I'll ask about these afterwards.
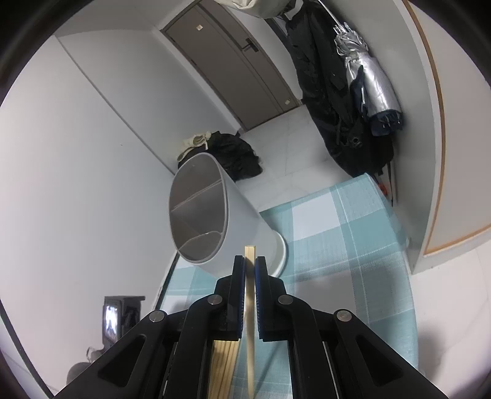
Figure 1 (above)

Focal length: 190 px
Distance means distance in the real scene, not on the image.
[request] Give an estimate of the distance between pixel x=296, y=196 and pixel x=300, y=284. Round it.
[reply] approximately 83 cm
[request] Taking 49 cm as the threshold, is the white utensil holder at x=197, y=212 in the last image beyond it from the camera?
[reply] no
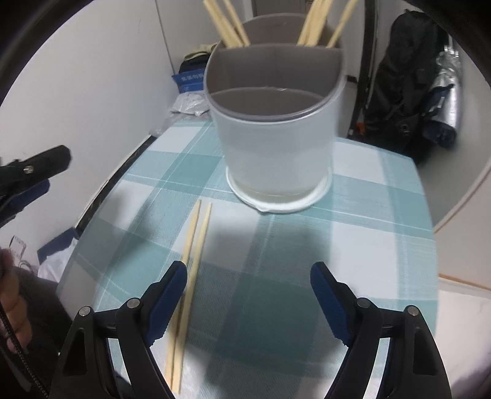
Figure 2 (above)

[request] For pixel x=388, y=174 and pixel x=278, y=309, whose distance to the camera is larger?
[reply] pixel x=388, y=174
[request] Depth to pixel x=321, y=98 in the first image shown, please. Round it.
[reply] approximately 32 cm
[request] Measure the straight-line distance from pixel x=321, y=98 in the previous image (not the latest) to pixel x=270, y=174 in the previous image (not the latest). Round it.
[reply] approximately 102 cm
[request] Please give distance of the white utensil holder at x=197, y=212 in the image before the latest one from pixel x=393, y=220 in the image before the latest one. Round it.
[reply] approximately 27 cm
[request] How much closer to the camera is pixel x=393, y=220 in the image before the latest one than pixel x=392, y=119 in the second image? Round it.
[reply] 8 cm
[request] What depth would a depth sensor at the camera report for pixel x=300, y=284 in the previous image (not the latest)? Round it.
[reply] approximately 23 cm
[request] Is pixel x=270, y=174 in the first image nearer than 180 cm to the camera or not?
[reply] yes
